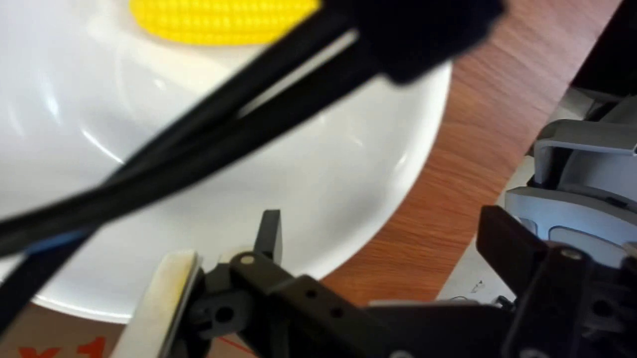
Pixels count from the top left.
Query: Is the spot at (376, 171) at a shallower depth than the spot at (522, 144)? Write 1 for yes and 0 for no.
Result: 1
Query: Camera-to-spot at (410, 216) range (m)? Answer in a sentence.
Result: The distance between the lens and the spot at (410, 216) is 0.298 m.
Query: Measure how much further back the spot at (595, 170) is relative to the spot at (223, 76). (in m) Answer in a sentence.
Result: Subtracting the depth of the spot at (223, 76) from that of the spot at (595, 170) gives 0.490 m.
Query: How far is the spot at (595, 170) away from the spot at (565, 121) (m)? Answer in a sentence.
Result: The direct distance between the spot at (595, 170) and the spot at (565, 121) works out to 0.111 m.
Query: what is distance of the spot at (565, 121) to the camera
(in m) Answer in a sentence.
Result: The spot at (565, 121) is at a depth of 0.730 m.
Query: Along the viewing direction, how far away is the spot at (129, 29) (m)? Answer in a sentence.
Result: The depth of the spot at (129, 29) is 0.177 m.
